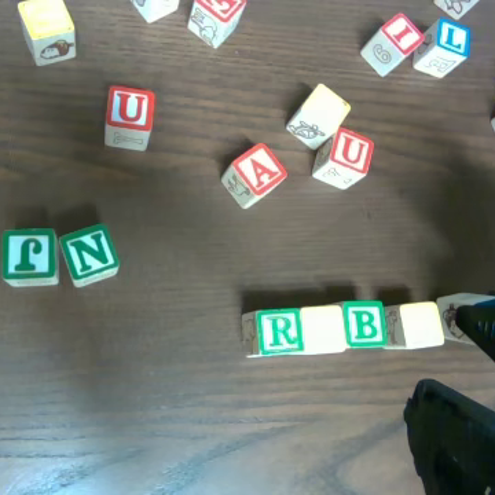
Tell me whether the paler cube at 446,48 is left or right of the green cube at 88,246 in the image. Right
In the photo, compared with the green cube at 88,246, is the paler cube at 446,48 down or up? Up
